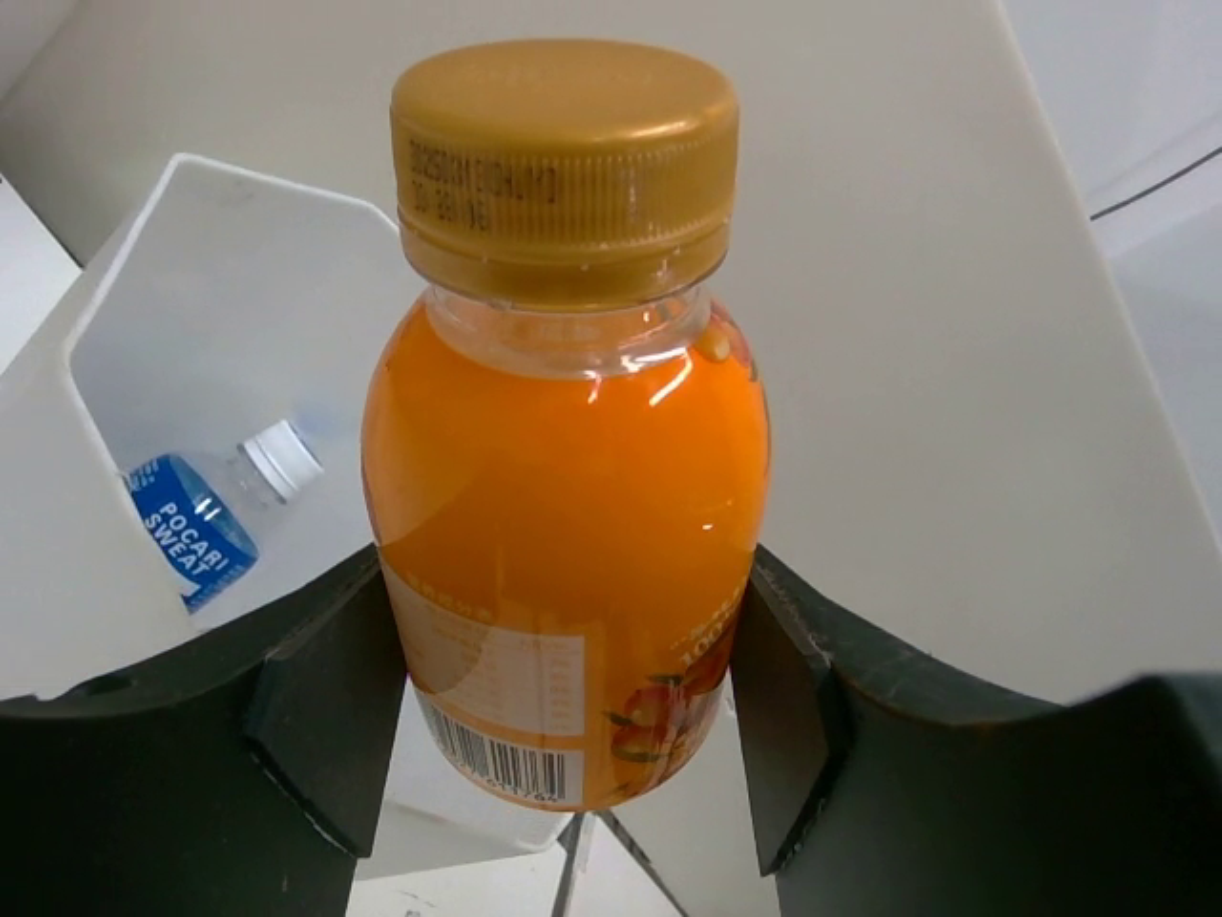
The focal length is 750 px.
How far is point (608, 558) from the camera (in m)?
0.09
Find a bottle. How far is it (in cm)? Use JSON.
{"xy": [566, 434], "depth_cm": 8.3}
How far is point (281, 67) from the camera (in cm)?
46.7
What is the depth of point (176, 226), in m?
0.22
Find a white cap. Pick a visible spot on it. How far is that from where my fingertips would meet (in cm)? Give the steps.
Where the fingertips would meet: at (569, 550), depth ~ 14.9 cm
White cap: at (287, 463), depth ~ 33.9 cm
Forward = object depth - fingertip depth = 33.9 - 14.9 = 19.0 cm
Right of the fingertips ~ -13.5 cm
Down from the fingertips ~ -1.8 cm
Total distance = sqrt(forward**2 + right**2 + down**2) = sqrt(19.0**2 + (-13.5)**2 + (-1.8)**2) = 23.4 cm
